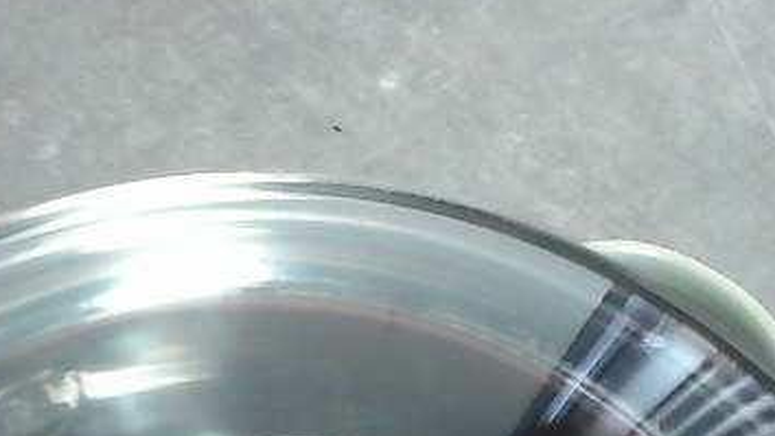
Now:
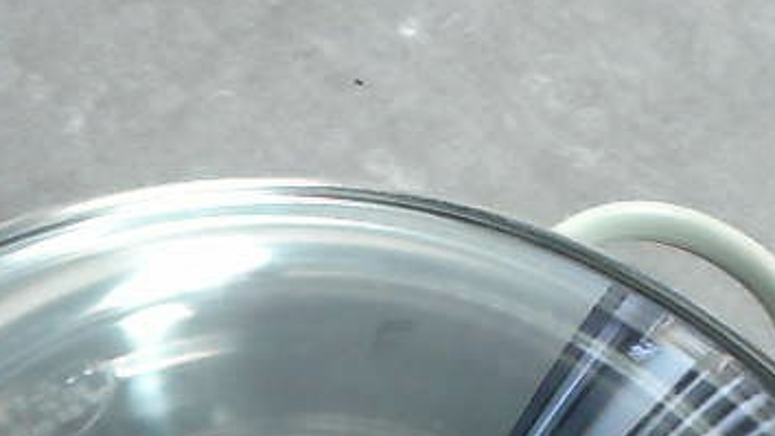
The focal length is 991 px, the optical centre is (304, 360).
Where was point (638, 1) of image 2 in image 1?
[611, 70]
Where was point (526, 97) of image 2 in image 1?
[501, 154]
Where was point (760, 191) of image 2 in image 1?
[727, 257]
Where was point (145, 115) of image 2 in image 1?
[121, 146]
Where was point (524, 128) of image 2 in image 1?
[498, 183]
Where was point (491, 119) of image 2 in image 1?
[466, 172]
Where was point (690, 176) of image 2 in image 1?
[660, 239]
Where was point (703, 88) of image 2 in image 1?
[673, 156]
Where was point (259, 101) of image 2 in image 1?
[237, 141]
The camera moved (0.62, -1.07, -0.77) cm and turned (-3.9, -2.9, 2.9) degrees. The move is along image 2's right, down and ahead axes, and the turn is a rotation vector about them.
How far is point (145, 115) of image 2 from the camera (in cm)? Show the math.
In image 1: (121, 146)
Lens distortion: small
Without the rotation = (121, 146) rotated by (3.9, 2.9, -2.9) degrees = (157, 85)
Disparity in y = 85 - 115 = -30 px
Pixels from centre = 85 - 360 = -275 px
Depth = (focal length * move down - pixels from centre * move ahead) / disparity = (991 * (-1.07) - (-275) * (-0.77)) / (-30) = (-1060.37 - 211.75) / (-30) = -1272.12 / (-30) = 42.4 cm
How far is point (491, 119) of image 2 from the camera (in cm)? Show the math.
In image 1: (466, 172)
Lens distortion: small
Without the rotation = (466, 172) rotated by (3.9, 2.9, -2.9) degrees = (509, 89)
Disparity in y = 89 - 119 = -30 px
Pixels from centre = 89 - 360 = -271 px
Depth = (focal length * move down - pixels from centre * move ahead) / disparity = (991 * (-1.07) - (-271) * (-0.77)) / (-30) = (-1060.37 - 208.67) / (-30) = -1269.04 / (-30) = 42.3 cm
